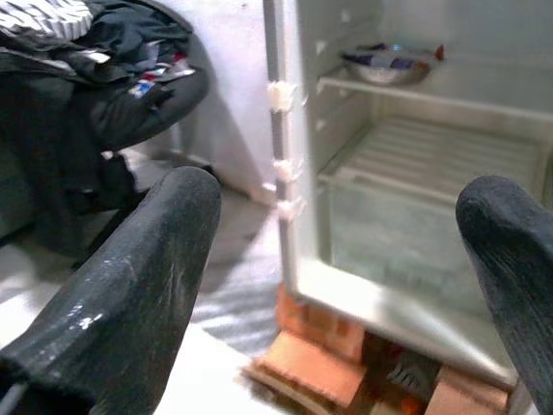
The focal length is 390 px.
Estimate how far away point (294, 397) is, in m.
0.78
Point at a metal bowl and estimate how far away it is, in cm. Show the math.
Pixel: (380, 76)
Endpoints: (349, 73), (426, 74)
Span in pixels = sqrt((426 - 349)**2 + (74 - 73)**2) = 77 px
True span ~ 11.5 cm
Distance = focal length * true span / span in pixels = 390 * 11.5 / 77 = 58.2 cm
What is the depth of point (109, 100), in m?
0.89
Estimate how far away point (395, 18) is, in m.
0.76
